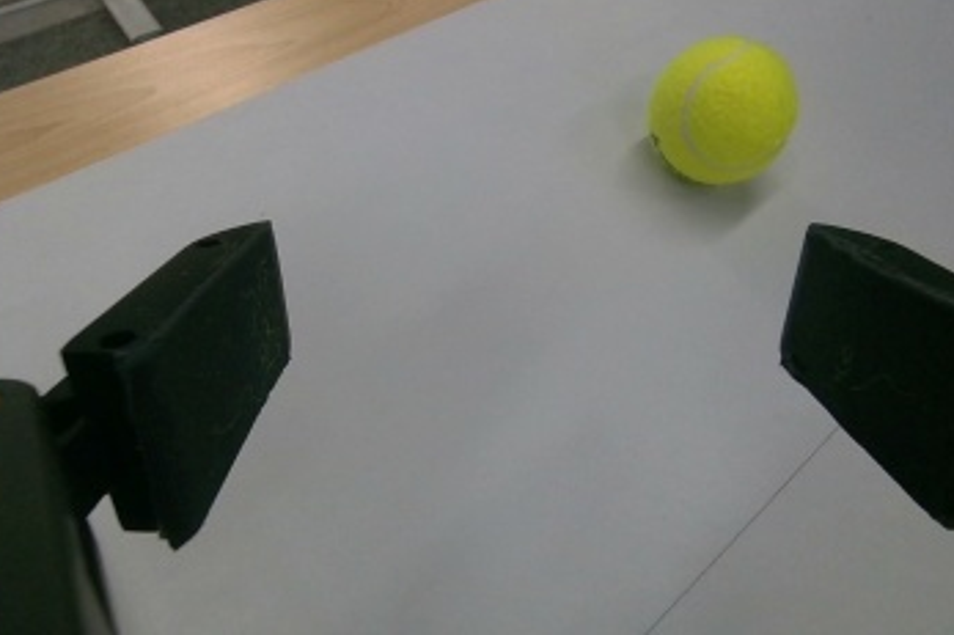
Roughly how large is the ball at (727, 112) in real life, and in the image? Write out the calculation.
True span ≈ 6.3 cm
Opposite edges: (674, 59), (773, 158)
Span in pixels = √((773 - 674)² + (158 - 59)²) = 140 px
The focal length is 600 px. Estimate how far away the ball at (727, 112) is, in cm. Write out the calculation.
Depth = focal length · true span / span in pixels = 600 · 6.3 / 140 = 27.0 cm
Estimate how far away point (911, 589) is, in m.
0.21
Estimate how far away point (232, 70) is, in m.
0.35
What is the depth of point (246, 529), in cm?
20.1
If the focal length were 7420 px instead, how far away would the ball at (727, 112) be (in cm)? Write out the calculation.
Depth = focal length · true span / span in pixels = 7420 · 6.3 / 140 = 333.9 cm
